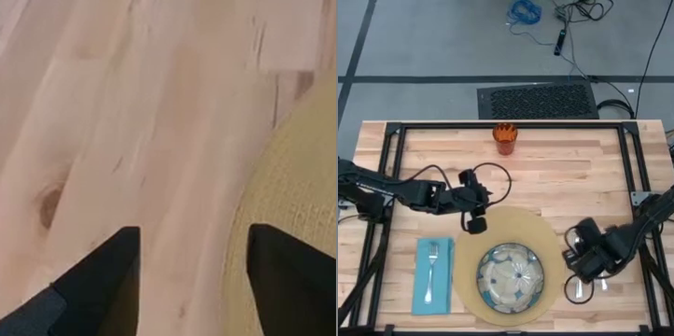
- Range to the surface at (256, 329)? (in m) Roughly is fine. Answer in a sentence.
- I'd say 0.22 m.
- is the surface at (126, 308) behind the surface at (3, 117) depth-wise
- No.
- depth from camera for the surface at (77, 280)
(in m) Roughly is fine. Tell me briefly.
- Approximately 0.08 m.
